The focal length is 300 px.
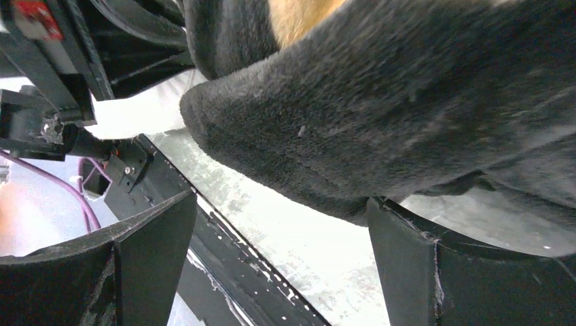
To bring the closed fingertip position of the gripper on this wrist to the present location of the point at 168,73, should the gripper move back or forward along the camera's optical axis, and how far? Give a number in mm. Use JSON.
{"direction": "forward", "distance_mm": 48}

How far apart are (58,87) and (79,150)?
33.9 cm

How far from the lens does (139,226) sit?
0.095 m

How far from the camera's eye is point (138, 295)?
3.68 inches

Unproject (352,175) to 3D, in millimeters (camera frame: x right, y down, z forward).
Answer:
(24, 6, 118)

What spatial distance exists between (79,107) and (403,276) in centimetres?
17.8

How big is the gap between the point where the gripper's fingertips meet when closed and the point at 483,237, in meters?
0.192

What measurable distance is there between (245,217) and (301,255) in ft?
0.267

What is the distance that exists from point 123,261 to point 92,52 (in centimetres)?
10.2

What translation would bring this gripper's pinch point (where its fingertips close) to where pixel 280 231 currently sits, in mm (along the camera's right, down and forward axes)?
(-8, 58, 175)

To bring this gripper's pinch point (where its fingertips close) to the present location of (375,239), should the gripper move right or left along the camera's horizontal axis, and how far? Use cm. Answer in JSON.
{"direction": "right", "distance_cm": 4.2}

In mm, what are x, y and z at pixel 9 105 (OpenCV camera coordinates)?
(-321, -63, 329)

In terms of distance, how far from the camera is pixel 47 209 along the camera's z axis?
0.551 m

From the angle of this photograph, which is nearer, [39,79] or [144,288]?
[144,288]

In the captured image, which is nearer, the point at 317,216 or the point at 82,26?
the point at 82,26

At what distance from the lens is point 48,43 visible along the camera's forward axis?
112mm

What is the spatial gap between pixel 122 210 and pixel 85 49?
0.377m

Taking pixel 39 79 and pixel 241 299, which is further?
pixel 241 299

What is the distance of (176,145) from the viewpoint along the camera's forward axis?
41.1 cm

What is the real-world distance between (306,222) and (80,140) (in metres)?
0.338

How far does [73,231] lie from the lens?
0.507m

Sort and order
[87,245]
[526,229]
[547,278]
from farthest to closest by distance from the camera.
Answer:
[526,229], [87,245], [547,278]

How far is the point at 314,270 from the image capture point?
0.303 m

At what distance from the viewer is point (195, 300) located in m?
0.362

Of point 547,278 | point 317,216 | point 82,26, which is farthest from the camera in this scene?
point 317,216

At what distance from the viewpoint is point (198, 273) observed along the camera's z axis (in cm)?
36.5

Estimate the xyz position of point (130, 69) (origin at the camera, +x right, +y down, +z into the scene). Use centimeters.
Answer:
(-9.4, -5.3, 16.9)
